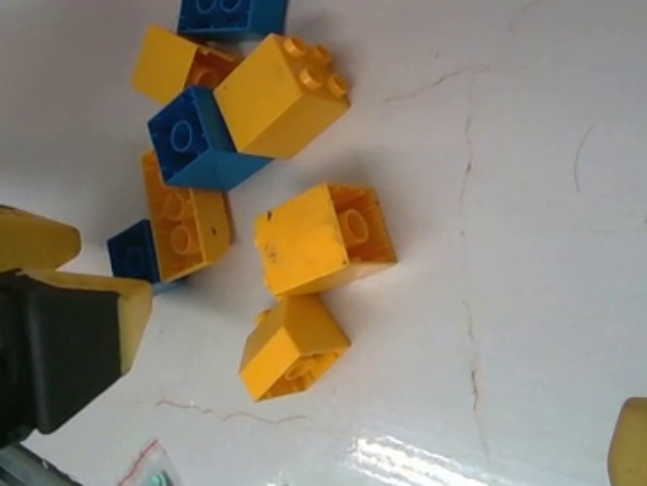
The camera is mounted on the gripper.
Check which of the point at (270, 167) and the point at (522, 47) is farther from the camera.
Answer:
point at (270, 167)
is the camera less than 60 cm away from the point at (463, 187)
(Y/N)
Answer:
Y
does the point at (233, 330) exceed 60 cm in distance from the camera
(Y/N)
Answer:
N
Which of the point at (263, 105) and the point at (174, 401) is at the front, depth-wise?
Answer:
point at (263, 105)
What is the depth value of the point at (124, 87), in cm? Number only.
Answer:
37.6
